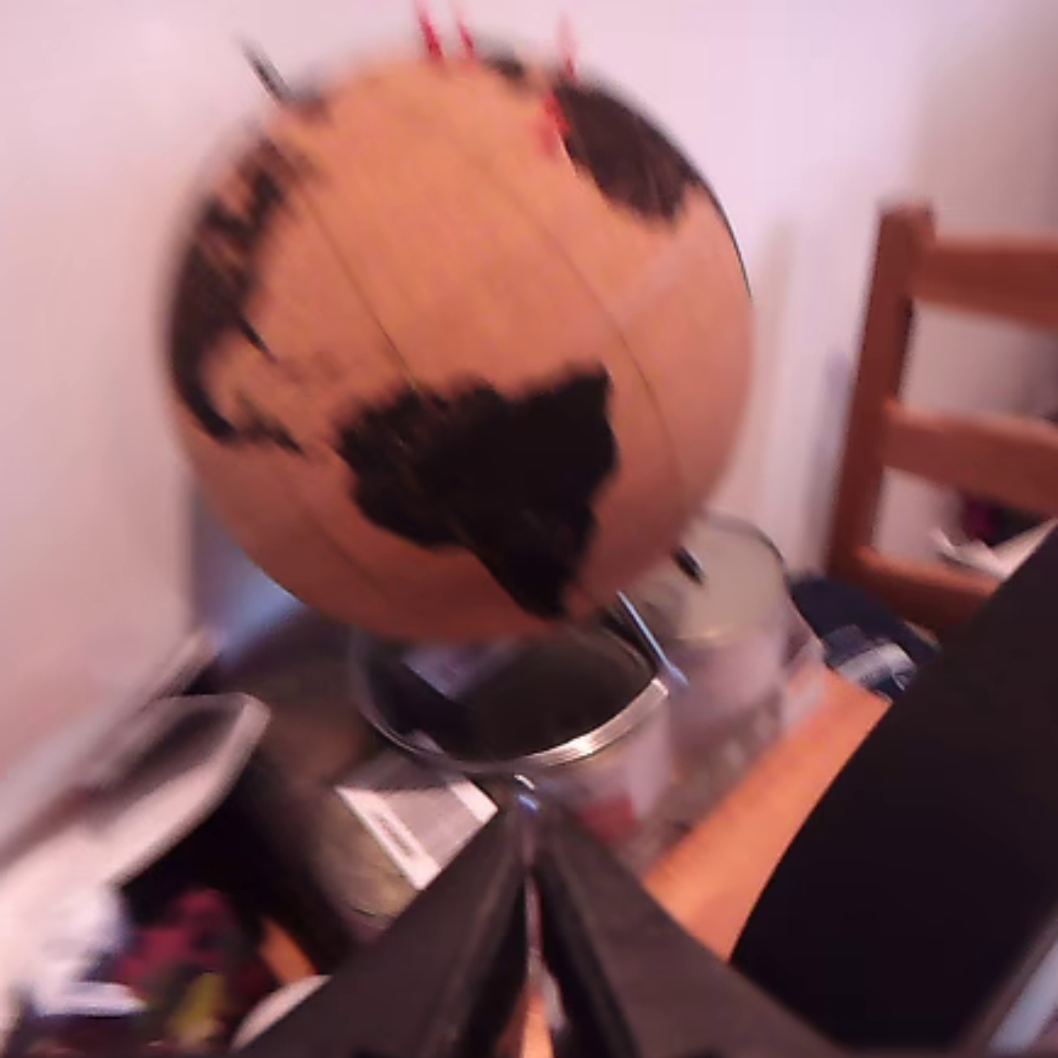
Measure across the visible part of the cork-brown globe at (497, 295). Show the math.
True size ≈ 21.3 cm
Endpoints: (271, 575), (644, 114)
Apparent size = √((644 − 271)² + (575 − 114)²) = 593 px
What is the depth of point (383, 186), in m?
0.352
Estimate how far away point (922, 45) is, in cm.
79.2
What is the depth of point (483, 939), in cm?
9.7
